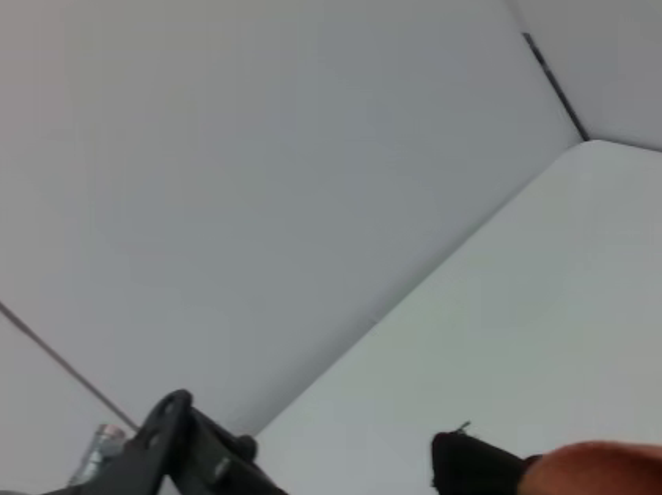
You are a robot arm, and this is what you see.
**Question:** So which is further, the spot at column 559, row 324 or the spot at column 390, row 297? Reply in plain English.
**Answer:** The spot at column 390, row 297 sits farther back.

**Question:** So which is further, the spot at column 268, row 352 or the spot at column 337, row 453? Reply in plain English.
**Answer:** The spot at column 268, row 352 sits farther back.

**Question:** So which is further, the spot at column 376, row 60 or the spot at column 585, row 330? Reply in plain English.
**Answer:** The spot at column 376, row 60 sits farther back.

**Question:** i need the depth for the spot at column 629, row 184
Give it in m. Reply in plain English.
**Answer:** It's roughly 0.698 meters from the lens.

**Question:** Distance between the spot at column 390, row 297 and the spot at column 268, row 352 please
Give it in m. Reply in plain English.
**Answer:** I get 0.117 meters.

